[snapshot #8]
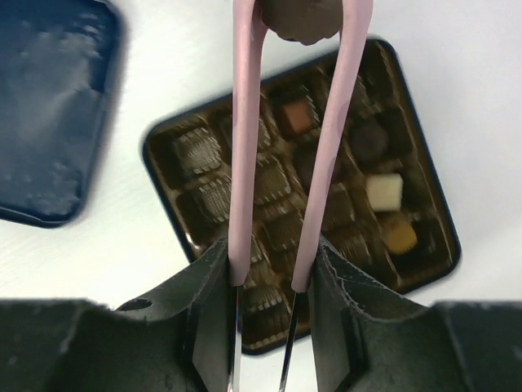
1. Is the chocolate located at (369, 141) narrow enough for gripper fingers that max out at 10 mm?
No.
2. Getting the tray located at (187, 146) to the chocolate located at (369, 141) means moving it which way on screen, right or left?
right
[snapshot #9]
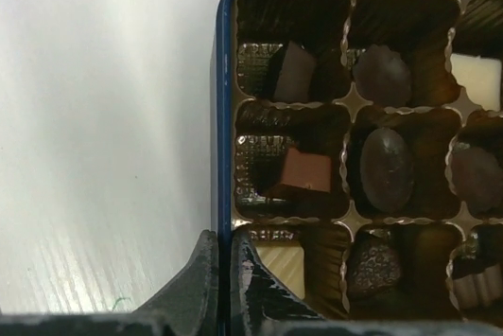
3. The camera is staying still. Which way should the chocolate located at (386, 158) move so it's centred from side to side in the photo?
left
